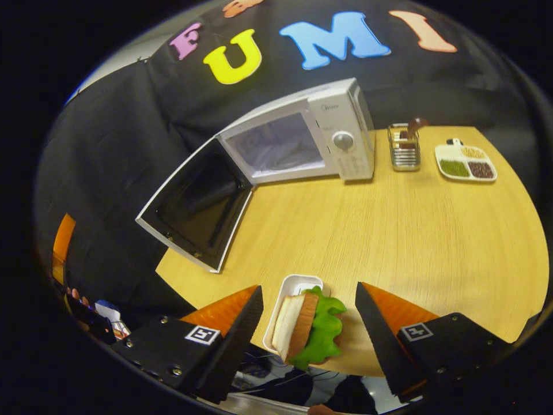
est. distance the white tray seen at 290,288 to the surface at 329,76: 74 centimetres
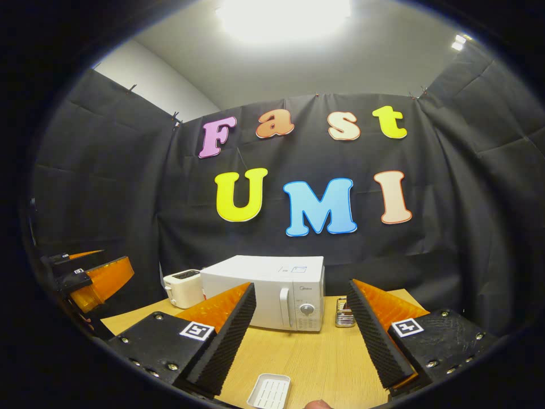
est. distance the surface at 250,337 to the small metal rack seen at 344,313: 32 centimetres
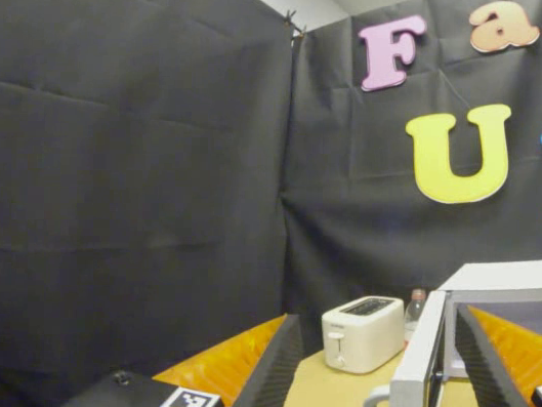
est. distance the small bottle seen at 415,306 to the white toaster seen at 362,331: 15 centimetres
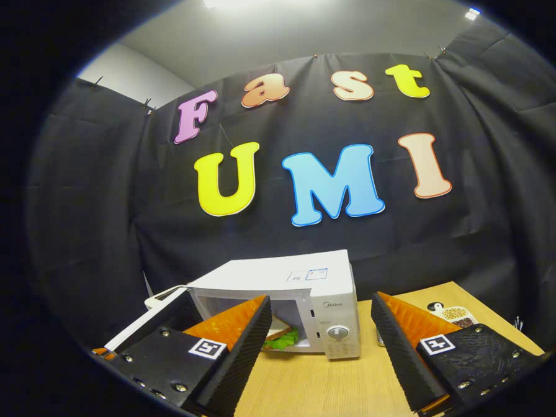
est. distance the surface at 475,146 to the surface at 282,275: 94 centimetres
